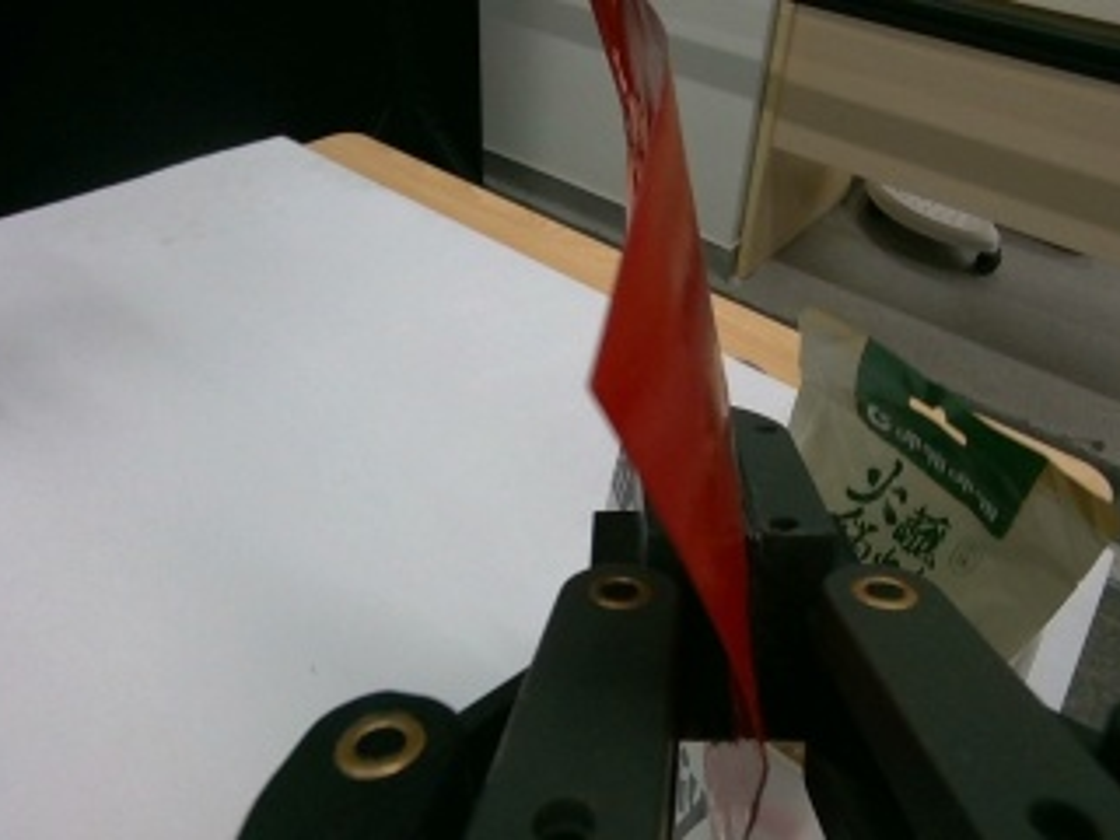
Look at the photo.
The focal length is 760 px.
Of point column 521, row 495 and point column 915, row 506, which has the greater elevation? Point column 915, row 506
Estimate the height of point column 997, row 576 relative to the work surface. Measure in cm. 10.7 centimeters
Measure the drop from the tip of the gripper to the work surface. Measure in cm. 23.9 centimeters
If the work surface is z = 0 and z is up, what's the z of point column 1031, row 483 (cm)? 15.6 centimeters
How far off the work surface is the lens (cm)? 31.8 centimeters
